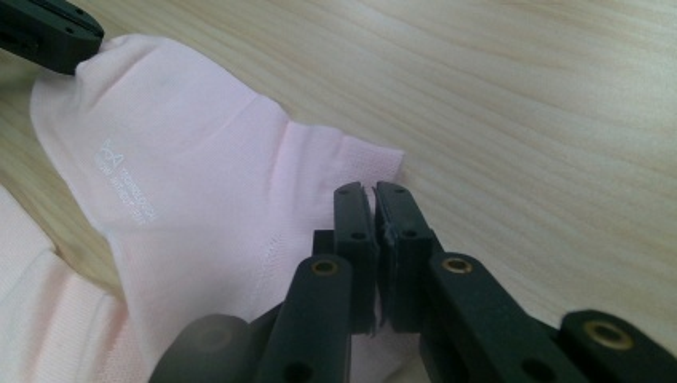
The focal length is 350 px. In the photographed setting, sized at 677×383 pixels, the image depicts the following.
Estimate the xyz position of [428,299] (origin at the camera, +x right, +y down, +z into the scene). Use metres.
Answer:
(0.019, 0.023, 0.074)

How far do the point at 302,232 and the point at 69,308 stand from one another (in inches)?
3.29

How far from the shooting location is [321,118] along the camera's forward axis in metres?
0.138

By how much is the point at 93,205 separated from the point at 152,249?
0.116ft

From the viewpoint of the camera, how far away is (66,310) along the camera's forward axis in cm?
11.1

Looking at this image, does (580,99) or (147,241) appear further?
(580,99)

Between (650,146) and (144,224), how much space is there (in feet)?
0.553

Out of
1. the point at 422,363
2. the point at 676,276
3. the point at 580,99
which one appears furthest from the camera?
the point at 580,99

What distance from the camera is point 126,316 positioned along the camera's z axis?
0.100 metres

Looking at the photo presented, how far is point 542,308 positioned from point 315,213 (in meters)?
0.071

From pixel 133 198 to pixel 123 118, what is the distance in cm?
4.4

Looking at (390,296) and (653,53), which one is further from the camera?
(653,53)

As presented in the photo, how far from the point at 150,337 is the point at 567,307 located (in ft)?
0.372

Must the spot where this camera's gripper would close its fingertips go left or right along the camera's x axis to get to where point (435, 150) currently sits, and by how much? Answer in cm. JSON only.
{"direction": "right", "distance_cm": 2.7}

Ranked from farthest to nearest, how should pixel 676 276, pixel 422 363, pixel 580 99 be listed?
pixel 580 99 > pixel 676 276 > pixel 422 363

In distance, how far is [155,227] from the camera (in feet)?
0.325

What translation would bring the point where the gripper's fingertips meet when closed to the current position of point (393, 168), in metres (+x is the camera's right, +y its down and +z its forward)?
(0.010, -0.014, 0.004)

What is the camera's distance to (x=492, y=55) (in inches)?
5.75

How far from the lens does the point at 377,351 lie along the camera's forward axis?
7.7 centimetres

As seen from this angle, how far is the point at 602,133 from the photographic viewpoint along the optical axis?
0.124 metres

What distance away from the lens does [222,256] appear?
94 mm

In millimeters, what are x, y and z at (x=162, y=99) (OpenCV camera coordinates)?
(-71, -37, 140)

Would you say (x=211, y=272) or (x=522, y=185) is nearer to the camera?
(x=211, y=272)

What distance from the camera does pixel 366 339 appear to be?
7.8cm

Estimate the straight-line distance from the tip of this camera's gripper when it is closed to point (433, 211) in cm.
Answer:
2.3

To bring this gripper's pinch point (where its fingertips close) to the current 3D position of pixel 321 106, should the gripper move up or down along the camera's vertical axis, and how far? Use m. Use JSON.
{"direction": "up", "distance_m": 0.041}

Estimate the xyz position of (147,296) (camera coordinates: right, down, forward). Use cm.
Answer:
(-4.9, 2.7, 8.9)
